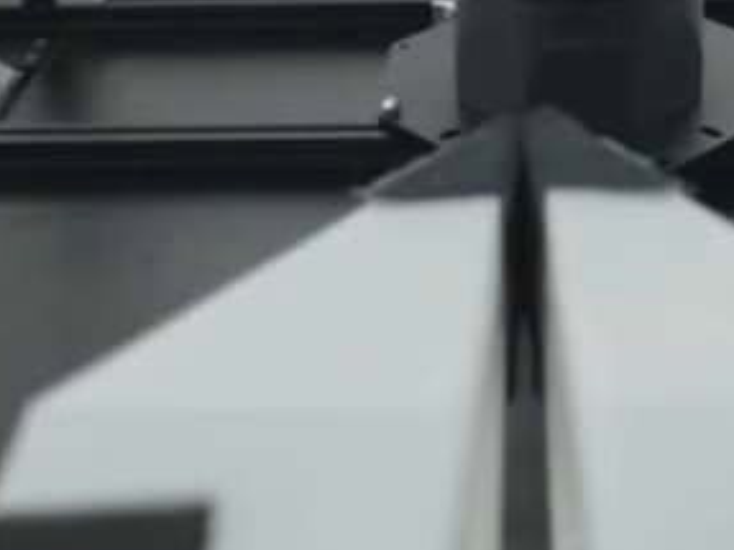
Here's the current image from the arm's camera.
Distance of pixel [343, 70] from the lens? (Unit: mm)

840

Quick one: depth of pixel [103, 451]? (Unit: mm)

69

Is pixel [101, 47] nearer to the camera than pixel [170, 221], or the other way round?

pixel [170, 221]

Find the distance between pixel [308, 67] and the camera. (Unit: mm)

843

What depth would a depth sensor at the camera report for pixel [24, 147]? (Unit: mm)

739

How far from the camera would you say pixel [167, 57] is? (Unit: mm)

868

